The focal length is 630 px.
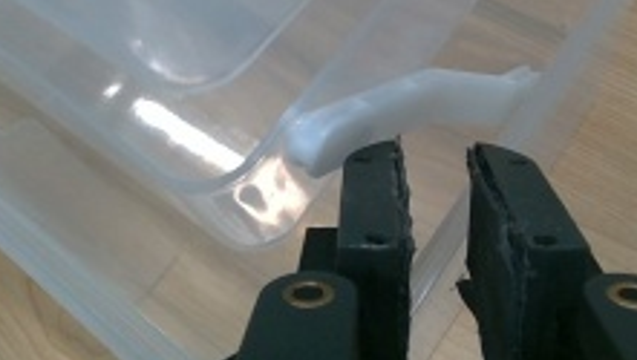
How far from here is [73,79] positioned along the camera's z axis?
0.900ft

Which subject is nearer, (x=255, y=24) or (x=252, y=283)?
(x=252, y=283)

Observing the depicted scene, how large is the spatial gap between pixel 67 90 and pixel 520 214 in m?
0.24

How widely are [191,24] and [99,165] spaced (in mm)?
73

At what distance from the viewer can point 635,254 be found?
20.0 centimetres

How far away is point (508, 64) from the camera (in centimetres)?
24.3

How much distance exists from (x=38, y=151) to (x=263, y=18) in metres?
0.11

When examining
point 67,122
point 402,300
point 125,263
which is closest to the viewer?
point 402,300

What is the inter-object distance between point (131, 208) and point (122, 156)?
2.2 centimetres

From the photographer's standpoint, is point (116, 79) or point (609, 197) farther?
point (116, 79)

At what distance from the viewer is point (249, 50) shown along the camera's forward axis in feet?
0.87

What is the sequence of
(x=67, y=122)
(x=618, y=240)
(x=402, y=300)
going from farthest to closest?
(x=67, y=122)
(x=618, y=240)
(x=402, y=300)

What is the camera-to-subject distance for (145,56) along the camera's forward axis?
0.27 m

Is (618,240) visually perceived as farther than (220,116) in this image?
No

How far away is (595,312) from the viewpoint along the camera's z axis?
6.4cm

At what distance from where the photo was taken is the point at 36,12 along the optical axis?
0.973 feet

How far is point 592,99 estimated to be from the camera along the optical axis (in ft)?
0.75

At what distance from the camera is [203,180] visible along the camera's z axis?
240 mm

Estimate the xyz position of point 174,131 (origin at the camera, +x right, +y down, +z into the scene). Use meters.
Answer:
(-0.056, -0.020, 0.253)

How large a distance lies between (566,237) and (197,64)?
0.708 feet

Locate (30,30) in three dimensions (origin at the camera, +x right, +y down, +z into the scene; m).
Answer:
(-0.129, -0.068, 0.293)

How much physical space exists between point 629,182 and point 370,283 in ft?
0.56

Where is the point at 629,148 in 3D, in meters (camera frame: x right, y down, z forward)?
(0.113, -0.011, 0.217)
